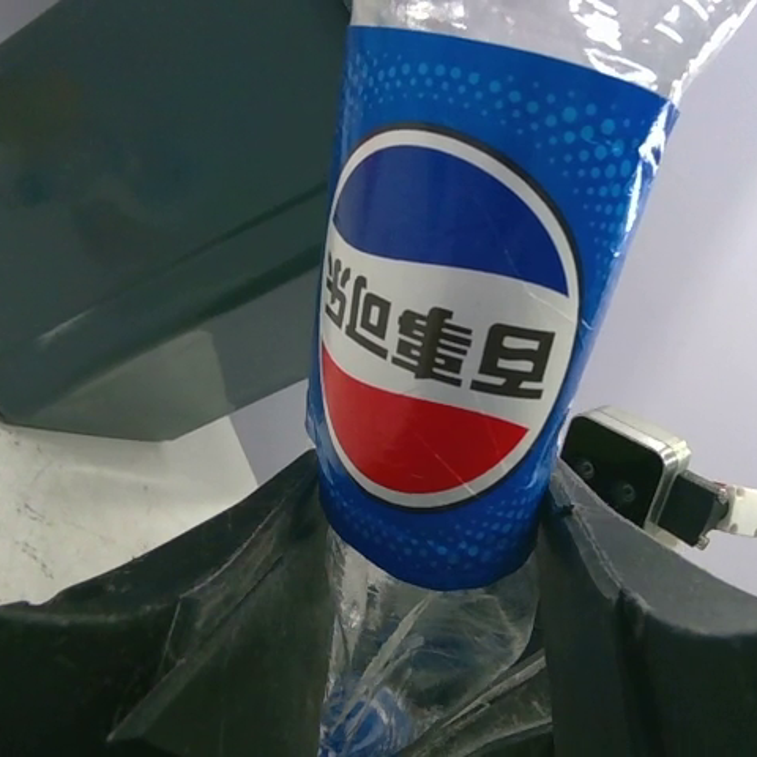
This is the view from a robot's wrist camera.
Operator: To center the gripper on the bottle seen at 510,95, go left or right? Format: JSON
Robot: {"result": "right"}
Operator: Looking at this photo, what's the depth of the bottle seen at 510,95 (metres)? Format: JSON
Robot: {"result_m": 0.081}
